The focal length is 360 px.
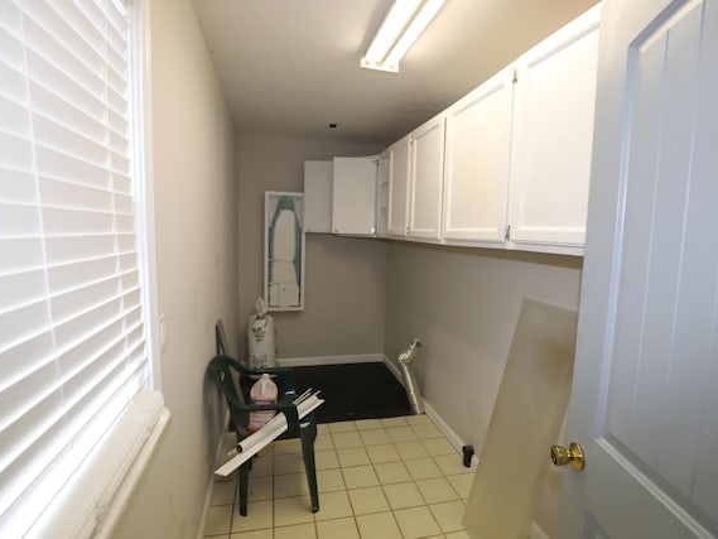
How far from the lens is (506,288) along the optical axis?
2.14 metres

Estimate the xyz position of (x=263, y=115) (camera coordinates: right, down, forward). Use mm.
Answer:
(-847, -1369, 3221)

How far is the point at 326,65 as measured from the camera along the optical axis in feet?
7.15

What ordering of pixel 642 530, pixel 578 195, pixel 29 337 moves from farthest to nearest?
pixel 578 195, pixel 642 530, pixel 29 337

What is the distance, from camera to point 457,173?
6.29 feet

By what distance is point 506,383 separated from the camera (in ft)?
6.16

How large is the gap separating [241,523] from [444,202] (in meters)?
2.05

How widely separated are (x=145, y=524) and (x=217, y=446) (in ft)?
4.67

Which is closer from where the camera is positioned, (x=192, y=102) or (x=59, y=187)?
(x=59, y=187)

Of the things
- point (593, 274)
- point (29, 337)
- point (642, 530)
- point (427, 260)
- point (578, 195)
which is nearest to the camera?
point (29, 337)

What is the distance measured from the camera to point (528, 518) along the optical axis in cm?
153

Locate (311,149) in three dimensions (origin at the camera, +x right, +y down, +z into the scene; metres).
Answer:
(-0.53, -1.33, 4.00)

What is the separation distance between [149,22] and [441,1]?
3.34 ft

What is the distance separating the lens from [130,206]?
98 centimetres

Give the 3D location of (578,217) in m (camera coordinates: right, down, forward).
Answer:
(0.70, -0.16, 1.13)

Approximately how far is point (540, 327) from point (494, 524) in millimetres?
969

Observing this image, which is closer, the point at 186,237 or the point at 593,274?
the point at 593,274

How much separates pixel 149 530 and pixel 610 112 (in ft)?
5.54

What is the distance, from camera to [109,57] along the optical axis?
0.84 m

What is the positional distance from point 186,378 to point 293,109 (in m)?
2.33

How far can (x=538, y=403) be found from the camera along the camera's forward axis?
164 cm

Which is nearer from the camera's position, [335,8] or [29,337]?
[29,337]

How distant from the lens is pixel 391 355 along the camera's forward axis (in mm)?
4130
